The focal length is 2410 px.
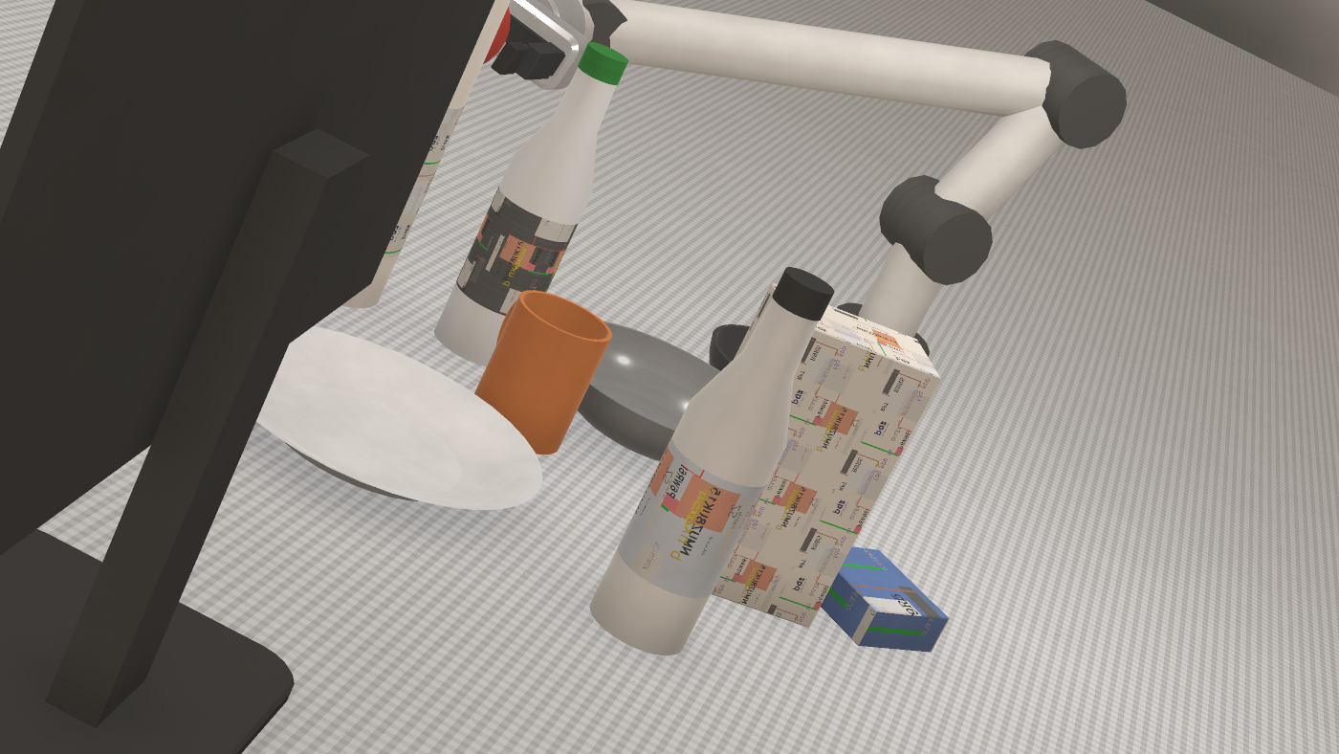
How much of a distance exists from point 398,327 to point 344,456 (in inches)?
9.99

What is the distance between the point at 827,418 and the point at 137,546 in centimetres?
54.1

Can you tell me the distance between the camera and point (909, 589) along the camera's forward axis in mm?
1563

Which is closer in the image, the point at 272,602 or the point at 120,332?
the point at 120,332

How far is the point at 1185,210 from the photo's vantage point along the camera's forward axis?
11.329 ft

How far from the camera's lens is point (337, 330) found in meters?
1.61

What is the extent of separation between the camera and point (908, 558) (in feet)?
5.56

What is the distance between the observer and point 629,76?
267.0cm

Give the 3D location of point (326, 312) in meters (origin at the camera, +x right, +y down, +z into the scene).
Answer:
(-0.174, -0.033, 1.223)

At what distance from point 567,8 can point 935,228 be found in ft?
1.17

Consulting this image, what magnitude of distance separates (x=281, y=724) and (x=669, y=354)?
66.6cm

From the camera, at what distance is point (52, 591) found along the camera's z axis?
1129mm

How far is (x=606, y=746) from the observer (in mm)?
1253

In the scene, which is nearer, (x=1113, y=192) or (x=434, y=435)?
(x=434, y=435)

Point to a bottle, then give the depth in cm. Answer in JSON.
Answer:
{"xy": [532, 211], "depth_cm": 162.9}

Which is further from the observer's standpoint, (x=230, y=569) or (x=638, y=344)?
(x=638, y=344)

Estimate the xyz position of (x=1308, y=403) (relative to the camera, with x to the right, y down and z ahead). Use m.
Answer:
(0.713, 0.029, 2.691)

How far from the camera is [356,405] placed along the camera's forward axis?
1500 mm
